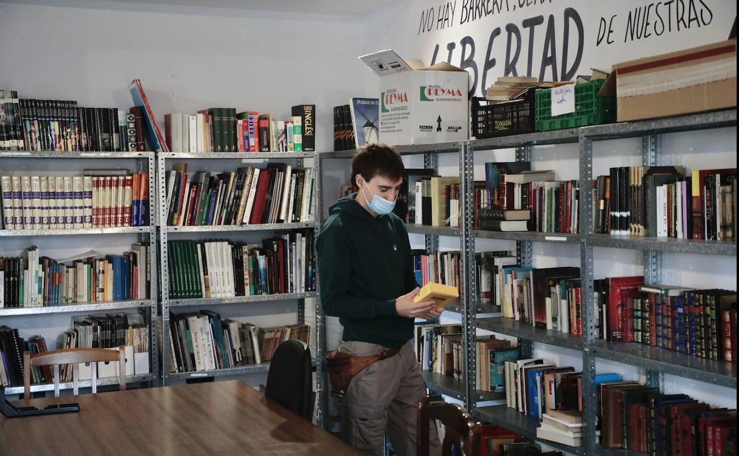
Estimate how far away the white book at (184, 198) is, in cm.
476.6
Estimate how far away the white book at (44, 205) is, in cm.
448.0
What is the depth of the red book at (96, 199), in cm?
457.4
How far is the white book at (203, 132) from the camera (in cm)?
481.2
